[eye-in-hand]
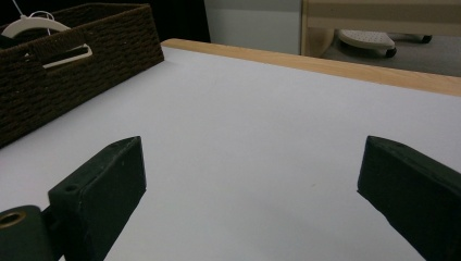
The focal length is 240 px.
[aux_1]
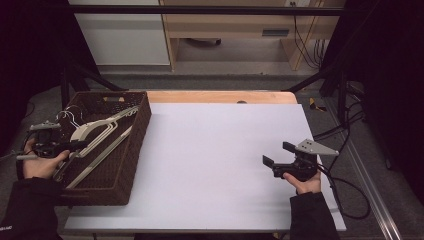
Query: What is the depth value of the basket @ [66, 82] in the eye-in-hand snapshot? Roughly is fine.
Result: 40 cm
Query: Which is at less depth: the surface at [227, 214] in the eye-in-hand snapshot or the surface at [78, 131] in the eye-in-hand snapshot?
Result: the surface at [227, 214] in the eye-in-hand snapshot
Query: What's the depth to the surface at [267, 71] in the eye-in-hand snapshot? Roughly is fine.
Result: 43 cm
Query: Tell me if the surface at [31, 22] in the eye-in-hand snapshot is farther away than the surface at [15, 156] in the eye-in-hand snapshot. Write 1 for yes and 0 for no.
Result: 1
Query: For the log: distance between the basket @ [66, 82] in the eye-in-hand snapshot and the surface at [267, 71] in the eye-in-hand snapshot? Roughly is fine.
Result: 35 cm
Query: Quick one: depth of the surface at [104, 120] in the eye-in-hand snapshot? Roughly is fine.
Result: 39 cm
